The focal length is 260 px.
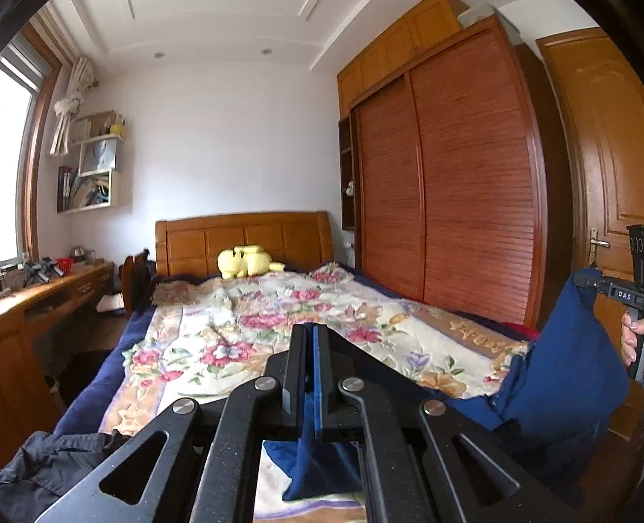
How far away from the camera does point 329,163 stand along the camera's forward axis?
2.007 metres

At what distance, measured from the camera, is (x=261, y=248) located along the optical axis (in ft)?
5.467

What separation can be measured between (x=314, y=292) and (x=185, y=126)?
4.850 ft

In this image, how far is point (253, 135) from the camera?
1.739m

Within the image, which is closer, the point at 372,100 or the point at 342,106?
the point at 372,100

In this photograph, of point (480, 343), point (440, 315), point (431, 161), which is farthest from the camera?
point (431, 161)

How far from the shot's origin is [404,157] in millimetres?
1316

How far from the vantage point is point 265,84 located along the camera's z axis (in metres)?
1.720

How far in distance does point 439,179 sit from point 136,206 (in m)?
1.829

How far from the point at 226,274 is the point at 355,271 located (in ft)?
2.734

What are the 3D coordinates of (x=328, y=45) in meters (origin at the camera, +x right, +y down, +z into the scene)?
(0.068, -1.686, 1.521)

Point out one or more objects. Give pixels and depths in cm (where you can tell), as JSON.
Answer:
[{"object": "tall wooden wardrobe", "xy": [466, 193], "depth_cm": 97.6}, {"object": "yellow plush toy", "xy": [244, 262], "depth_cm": 156.6}, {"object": "large dark blue garment", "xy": [564, 364]}, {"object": "wooden headboard", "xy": [244, 236], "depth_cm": 174.3}, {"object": "desk", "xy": [31, 301]}, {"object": "door", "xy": [607, 151]}]

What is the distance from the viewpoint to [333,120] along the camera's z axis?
198.8cm

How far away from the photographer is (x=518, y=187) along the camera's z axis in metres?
0.736

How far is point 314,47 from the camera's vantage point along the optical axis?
1.564 m

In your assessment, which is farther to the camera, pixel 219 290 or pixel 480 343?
pixel 219 290

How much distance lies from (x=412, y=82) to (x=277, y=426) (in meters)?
1.582

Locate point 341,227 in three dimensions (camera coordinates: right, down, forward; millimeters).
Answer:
(153, -275, 2086)
